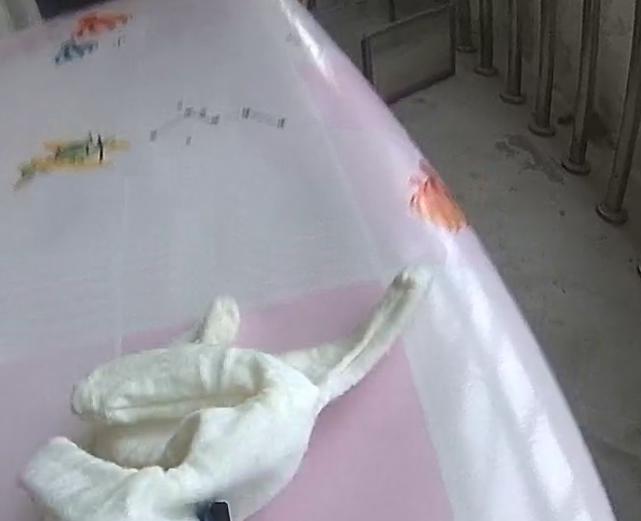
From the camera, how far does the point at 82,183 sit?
29.1 centimetres

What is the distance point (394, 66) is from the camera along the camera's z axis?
1287 mm

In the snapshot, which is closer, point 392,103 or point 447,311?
point 447,311

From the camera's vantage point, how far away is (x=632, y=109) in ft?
2.79

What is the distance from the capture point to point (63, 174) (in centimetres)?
30.2

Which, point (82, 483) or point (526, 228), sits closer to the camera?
point (82, 483)

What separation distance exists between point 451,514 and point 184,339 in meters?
0.11

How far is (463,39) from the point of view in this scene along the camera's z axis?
4.919ft

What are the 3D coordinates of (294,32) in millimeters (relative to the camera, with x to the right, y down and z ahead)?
(-12, -167, 417)

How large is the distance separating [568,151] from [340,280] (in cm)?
107.2

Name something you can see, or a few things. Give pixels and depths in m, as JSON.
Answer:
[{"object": "cream cloth", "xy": [214, 412], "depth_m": 0.127}]

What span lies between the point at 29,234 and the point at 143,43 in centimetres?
24.7

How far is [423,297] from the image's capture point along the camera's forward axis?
204 mm

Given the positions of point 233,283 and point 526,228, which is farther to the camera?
point 526,228

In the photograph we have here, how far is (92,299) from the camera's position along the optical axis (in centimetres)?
22.3

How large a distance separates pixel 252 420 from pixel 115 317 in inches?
4.17

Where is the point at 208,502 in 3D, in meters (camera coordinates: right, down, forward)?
(-0.021, 0.047, 0.108)

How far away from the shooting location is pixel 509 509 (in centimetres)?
14.6
